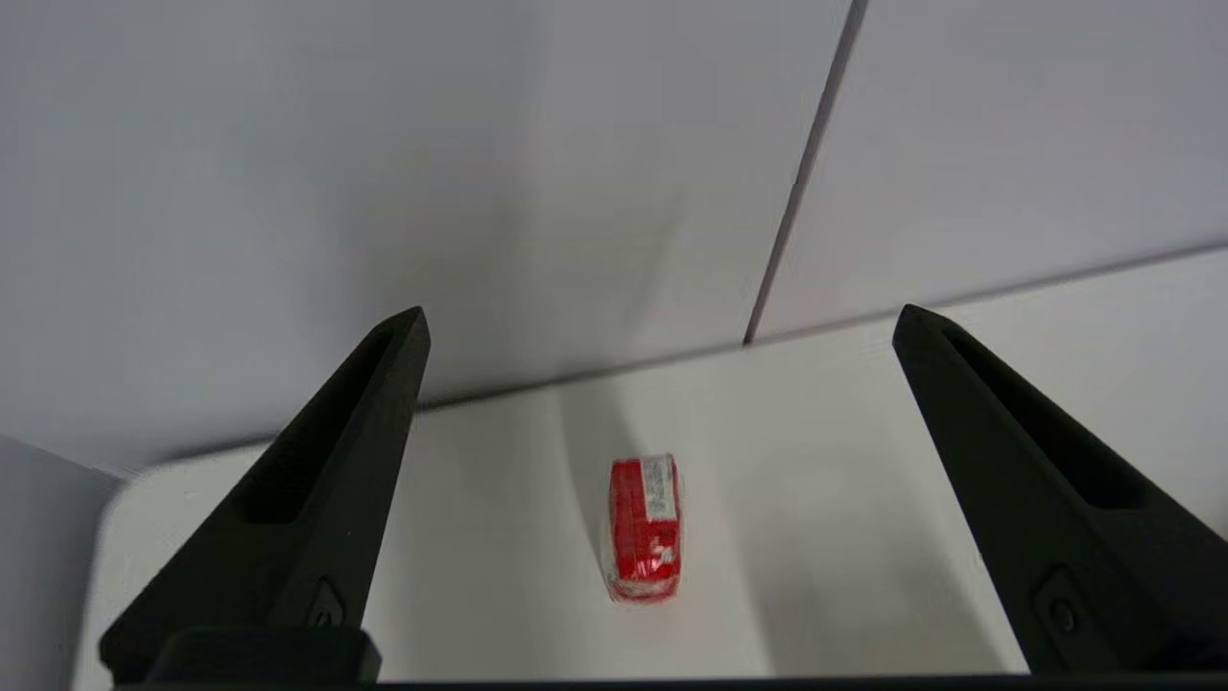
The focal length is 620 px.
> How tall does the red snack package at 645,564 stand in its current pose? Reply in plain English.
It stands 9.4 centimetres high.
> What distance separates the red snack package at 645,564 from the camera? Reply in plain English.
Its depth is about 23.7 centimetres.
